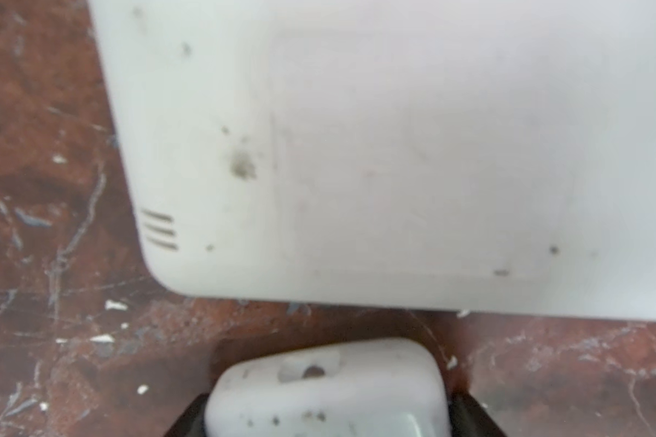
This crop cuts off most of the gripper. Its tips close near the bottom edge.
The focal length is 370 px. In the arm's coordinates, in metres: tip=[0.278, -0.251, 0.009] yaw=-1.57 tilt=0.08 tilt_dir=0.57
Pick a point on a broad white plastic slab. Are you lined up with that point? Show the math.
Broad white plastic slab: pixel (329, 432)
Where the gripper would land: (334, 420)
Error right in the picture ≈ -0.001 m
Error up in the picture ≈ 0.011 m, after correcting for the viewing angle (in raw pixels, the point is below the landing spot)
Picture right, in the arm's axes = (cos(yaw), sin(yaw)) = (cos(-1.57), sin(-1.57)) = (0.001, -1.000)
Picture up, in the arm's axes = (-sin(yaw), cos(yaw)) = (1.000, 0.001)
Move = error right × picture right + error up × picture up = -0.001 × (0.001, -1.000) + 0.011 × (1.000, 0.001) = (0.011, 0.001) m
New position = tip + move = (0.278, -0.251) + (0.011, 0.001) = (0.289, -0.250) m
Length of the move = √(0.011² + 0.001²) = 0.011 m
Lined up (within 0.02 m)? 0.011 < 0.02, so yes
